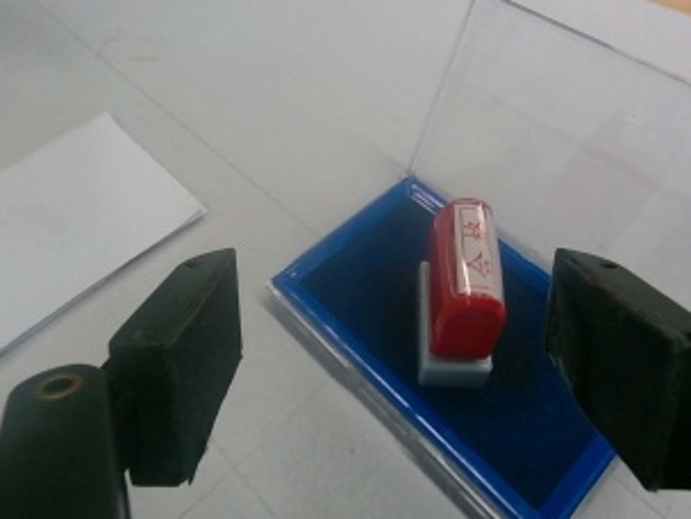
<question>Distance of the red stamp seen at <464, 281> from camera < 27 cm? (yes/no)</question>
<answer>yes</answer>
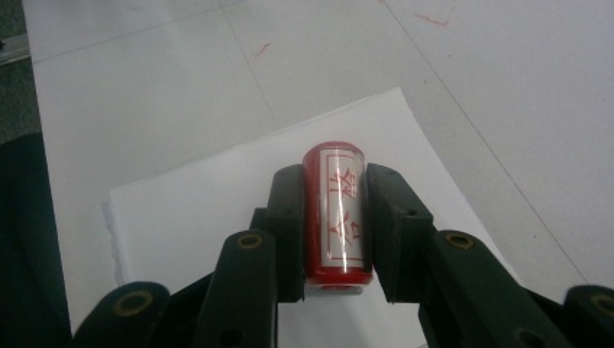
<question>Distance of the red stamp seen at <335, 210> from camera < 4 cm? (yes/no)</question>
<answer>no</answer>
